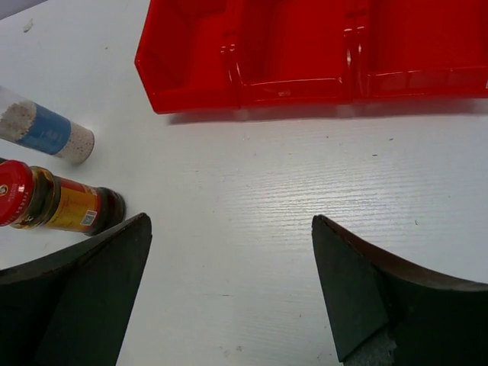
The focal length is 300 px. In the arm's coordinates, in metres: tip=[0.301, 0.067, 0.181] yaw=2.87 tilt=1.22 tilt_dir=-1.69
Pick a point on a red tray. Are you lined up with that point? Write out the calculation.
Red tray: at (210, 53)
Where the gripper would land if lowered straight down: (302, 251)
Gap right in the image ≈ -0.108 m
Gap up in the image ≈ 0.266 m
Image right, in the arm's axes = (cos(yaw), sin(yaw)) = (cos(2.87), sin(2.87)) = (-0.963, 0.268)
Image up, in the arm's axes = (-sin(yaw), cos(yaw)) = (-0.268, -0.963)
Move = gap right × image right + gap up × image up = -0.108 × (-0.963, 0.268) + 0.266 × (-0.268, -0.963) = (0.033, -0.285) m
Goal = tip + move = (0.301, 0.067) + (0.033, -0.285) = (0.334, -0.218) m
Length of the move = √(0.033² + (-0.285)²) = 0.287 m
Lined up (within 0.02 m)? 0.287 ≥ 0.02, so no
